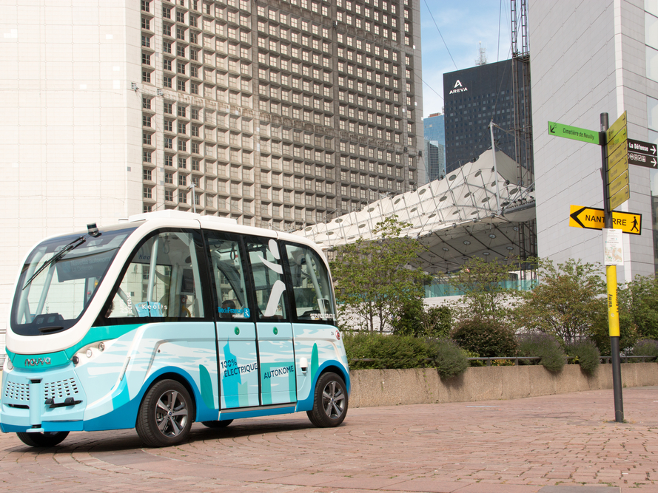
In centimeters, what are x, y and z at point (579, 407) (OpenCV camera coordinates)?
(535, 344, 1604)

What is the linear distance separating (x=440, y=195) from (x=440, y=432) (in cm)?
6543

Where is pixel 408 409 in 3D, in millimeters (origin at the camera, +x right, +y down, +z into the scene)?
(1716, 3544, 16279)

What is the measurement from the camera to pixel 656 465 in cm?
692

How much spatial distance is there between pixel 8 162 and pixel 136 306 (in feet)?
246

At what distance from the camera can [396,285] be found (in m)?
30.1

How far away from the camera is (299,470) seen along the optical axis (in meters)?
7.06

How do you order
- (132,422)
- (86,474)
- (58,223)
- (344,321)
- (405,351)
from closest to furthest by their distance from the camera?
(86,474) < (132,422) < (405,351) < (344,321) < (58,223)

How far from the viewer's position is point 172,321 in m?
9.34

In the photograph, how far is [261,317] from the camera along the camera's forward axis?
35.0 feet

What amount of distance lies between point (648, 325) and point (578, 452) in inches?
1144

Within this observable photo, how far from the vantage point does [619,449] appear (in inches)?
318

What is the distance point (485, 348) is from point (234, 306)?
44.7 feet

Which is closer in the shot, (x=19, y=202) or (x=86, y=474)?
(x=86, y=474)

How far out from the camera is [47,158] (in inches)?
3035

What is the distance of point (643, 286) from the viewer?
36395 mm

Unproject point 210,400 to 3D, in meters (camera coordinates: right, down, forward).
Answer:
(-1.53, 1.99, 9.67)

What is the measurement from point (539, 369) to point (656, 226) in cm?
2405

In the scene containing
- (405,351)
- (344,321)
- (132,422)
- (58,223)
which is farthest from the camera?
(58,223)

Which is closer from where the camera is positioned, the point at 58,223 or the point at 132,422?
the point at 132,422

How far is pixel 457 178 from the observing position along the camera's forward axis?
71.8 metres

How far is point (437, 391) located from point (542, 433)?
9.41m

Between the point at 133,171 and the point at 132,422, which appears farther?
the point at 133,171
